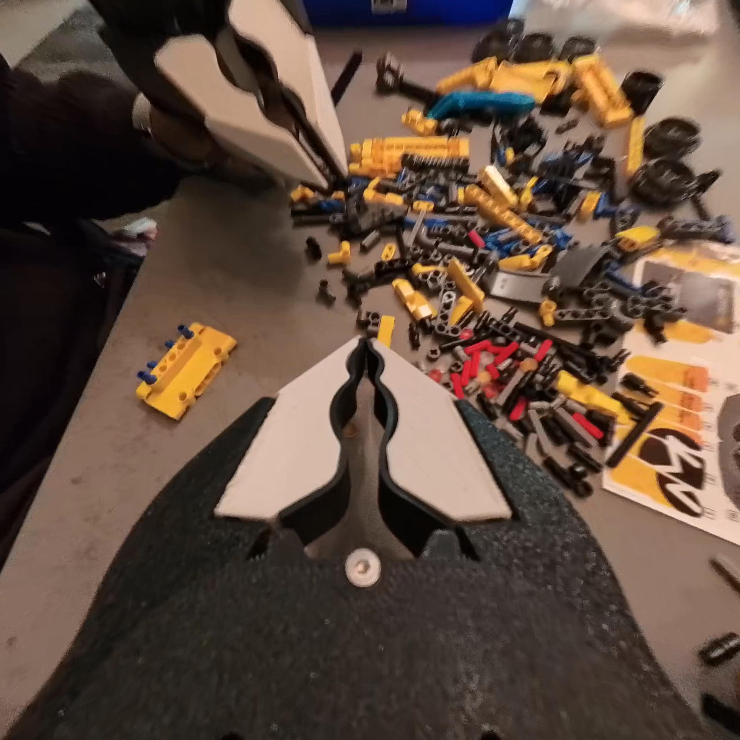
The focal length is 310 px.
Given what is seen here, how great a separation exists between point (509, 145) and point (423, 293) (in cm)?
17.1

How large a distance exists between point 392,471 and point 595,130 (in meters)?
0.359

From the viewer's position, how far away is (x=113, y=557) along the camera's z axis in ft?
0.499

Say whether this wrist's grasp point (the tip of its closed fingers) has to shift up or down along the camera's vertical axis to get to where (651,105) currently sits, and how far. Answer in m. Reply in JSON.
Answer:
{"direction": "up", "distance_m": 0.224}

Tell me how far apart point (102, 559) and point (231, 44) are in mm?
271

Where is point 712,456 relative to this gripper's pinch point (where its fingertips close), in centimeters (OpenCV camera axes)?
(17.0, 5.7, 0.2)

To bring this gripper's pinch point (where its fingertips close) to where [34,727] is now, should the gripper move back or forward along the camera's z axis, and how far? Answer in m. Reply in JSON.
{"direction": "back", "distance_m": 0.113}

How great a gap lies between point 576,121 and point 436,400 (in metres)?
0.326

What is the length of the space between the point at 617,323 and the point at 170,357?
264 millimetres

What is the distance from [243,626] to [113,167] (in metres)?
0.358

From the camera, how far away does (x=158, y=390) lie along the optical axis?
177mm

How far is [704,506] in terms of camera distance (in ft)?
0.480

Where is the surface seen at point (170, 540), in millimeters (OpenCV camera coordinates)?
(-38, 33, 59)

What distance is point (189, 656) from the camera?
4.2 cm

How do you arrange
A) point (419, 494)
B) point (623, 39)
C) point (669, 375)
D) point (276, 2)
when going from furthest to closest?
point (623, 39), point (669, 375), point (276, 2), point (419, 494)

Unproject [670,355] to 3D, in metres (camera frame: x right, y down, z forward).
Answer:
(0.173, -0.008, 0.179)

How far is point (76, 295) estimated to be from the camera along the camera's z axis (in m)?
0.248

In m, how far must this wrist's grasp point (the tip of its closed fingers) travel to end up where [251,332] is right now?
0.093

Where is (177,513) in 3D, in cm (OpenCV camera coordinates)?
(-4.0, 3.0, 6.4)

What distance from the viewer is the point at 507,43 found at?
0.318 m

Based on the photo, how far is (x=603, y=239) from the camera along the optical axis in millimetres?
218

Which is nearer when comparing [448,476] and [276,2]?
[448,476]

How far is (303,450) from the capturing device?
0.079 meters

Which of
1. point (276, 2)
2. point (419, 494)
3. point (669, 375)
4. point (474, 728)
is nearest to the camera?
point (474, 728)

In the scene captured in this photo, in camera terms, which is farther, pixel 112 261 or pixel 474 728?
pixel 112 261

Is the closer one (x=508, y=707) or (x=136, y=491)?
(x=508, y=707)

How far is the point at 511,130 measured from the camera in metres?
0.263
